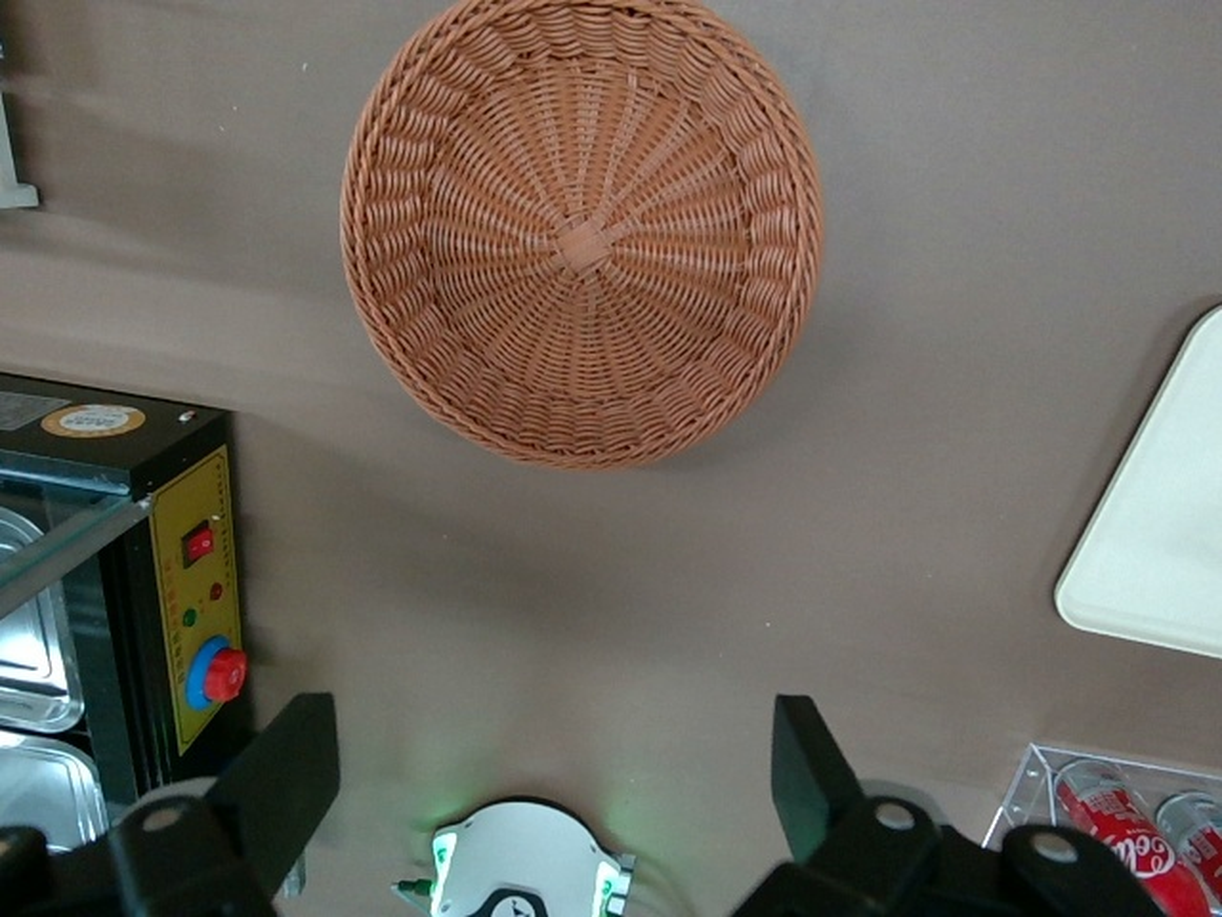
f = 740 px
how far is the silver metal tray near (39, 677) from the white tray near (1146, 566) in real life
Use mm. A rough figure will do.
836
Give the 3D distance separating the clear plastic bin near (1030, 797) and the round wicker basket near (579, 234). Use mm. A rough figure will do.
618
